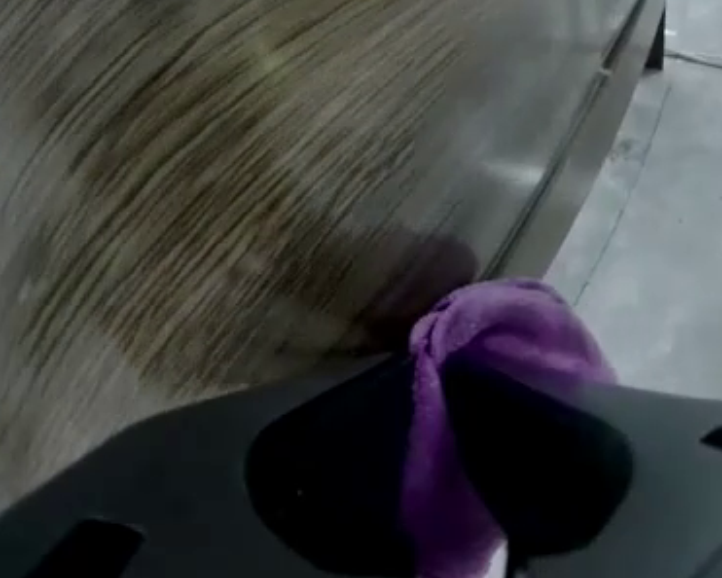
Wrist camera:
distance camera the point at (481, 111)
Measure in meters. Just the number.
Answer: 0.082
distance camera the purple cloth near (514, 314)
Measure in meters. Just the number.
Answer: 0.107
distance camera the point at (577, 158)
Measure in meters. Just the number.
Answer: 0.145
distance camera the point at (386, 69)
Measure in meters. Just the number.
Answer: 0.058
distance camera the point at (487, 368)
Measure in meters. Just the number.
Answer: 0.089
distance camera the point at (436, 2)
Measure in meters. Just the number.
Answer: 0.053
